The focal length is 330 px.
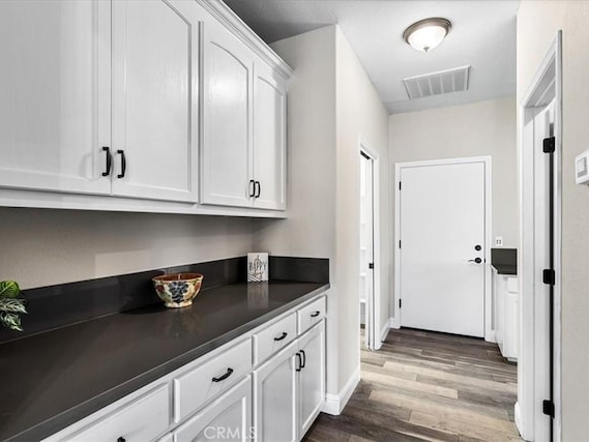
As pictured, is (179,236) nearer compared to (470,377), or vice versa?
(179,236)

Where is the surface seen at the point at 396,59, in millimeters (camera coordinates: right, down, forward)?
(835, -1318, 2735)

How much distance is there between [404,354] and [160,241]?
2.61 meters

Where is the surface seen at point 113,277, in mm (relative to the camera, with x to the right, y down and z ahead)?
(-814, 256, 1476)

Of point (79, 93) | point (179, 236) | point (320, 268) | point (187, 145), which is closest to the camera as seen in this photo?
point (79, 93)

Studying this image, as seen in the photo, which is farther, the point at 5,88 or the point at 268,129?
the point at 268,129

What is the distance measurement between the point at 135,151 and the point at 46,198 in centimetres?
35

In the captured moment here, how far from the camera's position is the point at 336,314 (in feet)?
7.47

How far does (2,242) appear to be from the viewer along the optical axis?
111 centimetres

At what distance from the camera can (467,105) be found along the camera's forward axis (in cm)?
376

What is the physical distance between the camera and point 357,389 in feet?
8.46

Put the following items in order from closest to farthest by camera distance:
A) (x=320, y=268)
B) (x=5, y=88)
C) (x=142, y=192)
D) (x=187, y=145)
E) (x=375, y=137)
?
(x=5, y=88) → (x=142, y=192) → (x=187, y=145) → (x=320, y=268) → (x=375, y=137)

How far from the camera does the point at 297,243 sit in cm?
234

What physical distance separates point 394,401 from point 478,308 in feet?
6.04

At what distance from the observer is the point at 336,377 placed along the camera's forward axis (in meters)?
2.24

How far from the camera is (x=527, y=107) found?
201 centimetres

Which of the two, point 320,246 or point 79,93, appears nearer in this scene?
point 79,93

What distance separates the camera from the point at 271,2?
200cm

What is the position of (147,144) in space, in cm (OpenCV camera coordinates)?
(-57, -30, 128)

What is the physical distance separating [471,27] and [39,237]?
2.76 meters

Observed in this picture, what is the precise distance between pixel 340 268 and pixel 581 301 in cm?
134

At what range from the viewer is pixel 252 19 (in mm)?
2186

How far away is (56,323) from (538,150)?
256 cm
